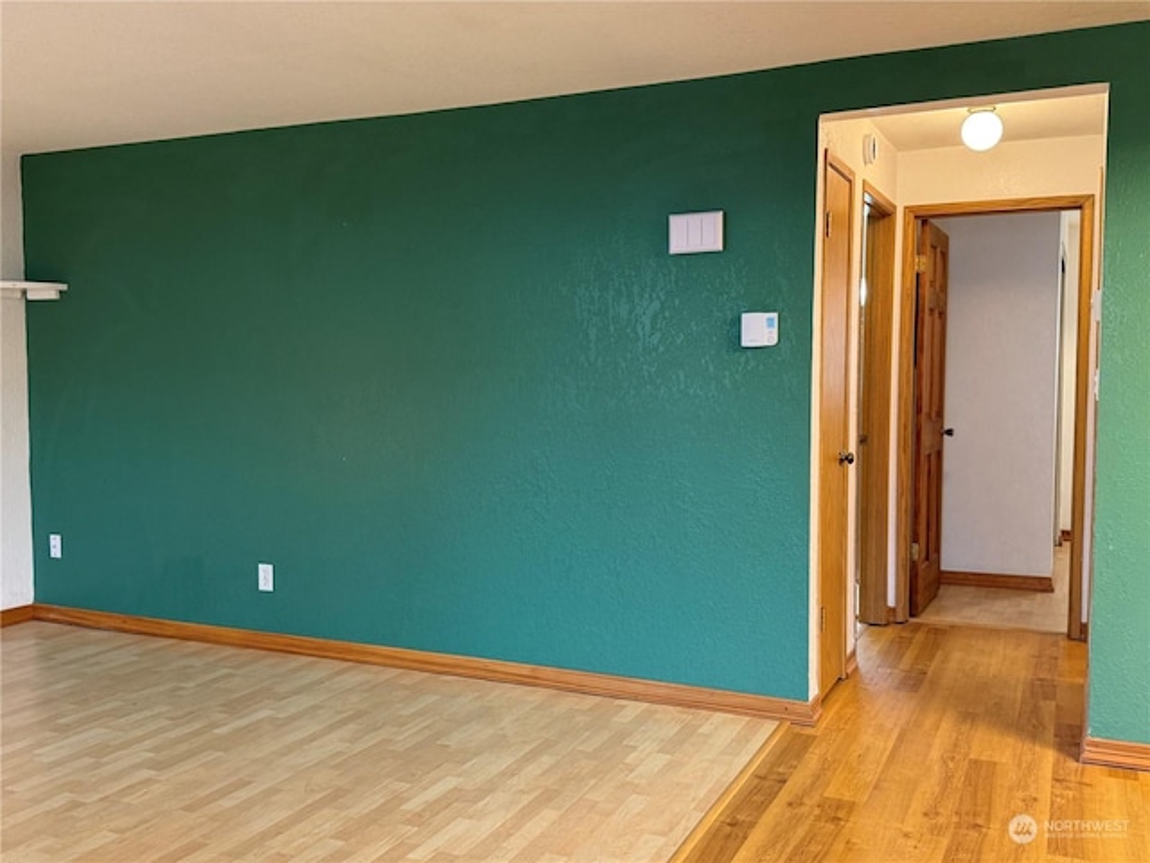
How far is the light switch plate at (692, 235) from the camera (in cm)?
368.4
